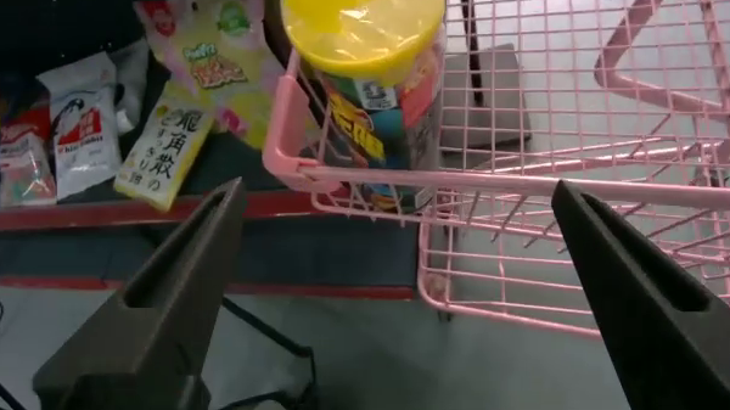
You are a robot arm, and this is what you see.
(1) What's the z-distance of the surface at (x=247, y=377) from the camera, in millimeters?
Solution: 982 mm
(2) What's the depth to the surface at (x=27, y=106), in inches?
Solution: 29.1 in
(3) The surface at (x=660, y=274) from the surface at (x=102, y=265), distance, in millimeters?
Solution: 1308 mm
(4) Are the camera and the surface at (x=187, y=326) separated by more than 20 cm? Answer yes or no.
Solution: No
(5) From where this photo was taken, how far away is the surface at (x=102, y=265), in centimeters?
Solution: 110.9 cm
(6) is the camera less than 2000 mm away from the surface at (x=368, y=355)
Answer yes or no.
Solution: Yes
